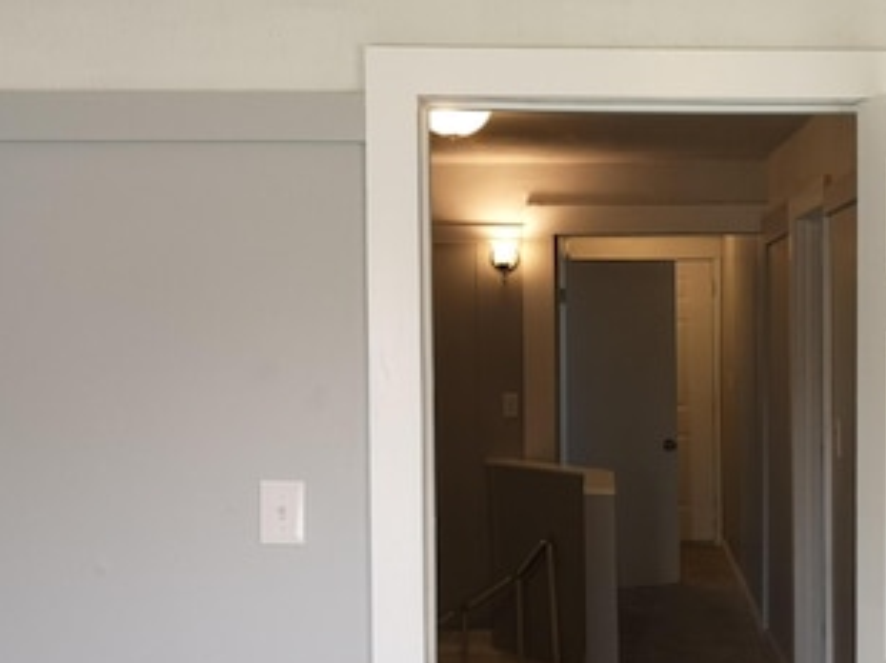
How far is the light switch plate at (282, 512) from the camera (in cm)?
416.8
